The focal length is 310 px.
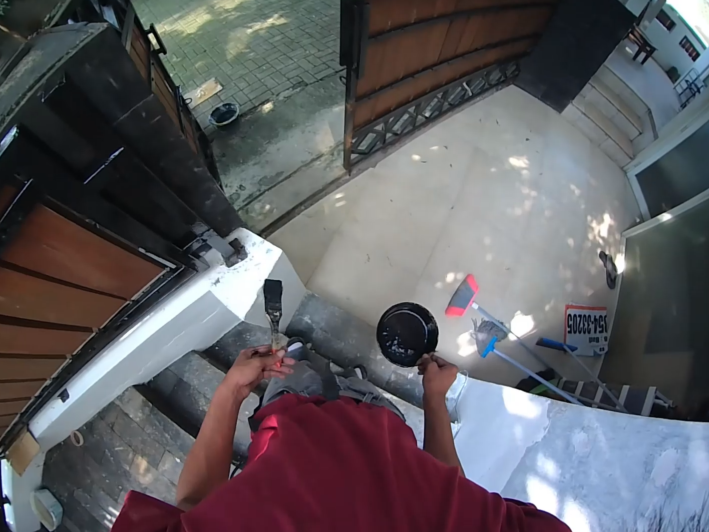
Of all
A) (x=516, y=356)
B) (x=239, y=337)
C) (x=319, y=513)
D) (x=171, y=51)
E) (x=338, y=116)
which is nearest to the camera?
(x=319, y=513)

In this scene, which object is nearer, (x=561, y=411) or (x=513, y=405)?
(x=561, y=411)

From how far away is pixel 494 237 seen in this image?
6.480ft

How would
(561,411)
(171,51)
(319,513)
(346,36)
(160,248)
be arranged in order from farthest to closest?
(171,51)
(346,36)
(561,411)
(160,248)
(319,513)

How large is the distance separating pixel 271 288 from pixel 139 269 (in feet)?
1.174

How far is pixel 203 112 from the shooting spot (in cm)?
234.2

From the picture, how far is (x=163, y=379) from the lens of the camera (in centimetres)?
118.2

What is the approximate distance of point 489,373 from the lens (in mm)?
1680

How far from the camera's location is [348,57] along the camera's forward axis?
42.59 inches

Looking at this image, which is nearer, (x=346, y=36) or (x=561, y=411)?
(x=561, y=411)

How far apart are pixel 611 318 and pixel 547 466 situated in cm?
186.9

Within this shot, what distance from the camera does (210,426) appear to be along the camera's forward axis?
0.405 meters

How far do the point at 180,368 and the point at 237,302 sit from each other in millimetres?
683

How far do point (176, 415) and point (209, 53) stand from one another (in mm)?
3533

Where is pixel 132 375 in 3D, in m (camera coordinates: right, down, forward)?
(-0.931, 0.473, 0.993)

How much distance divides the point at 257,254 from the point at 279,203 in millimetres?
1191

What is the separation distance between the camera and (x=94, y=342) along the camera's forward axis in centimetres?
65.2

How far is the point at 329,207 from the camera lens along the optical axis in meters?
1.956

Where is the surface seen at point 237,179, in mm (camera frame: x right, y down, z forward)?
(-858, -643, 2089)

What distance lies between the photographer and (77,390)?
2.404 feet

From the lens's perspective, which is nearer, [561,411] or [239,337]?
[561,411]

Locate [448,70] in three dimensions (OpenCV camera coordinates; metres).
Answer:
(0.655, -1.295, 1.686)

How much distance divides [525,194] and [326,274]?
162.7 cm
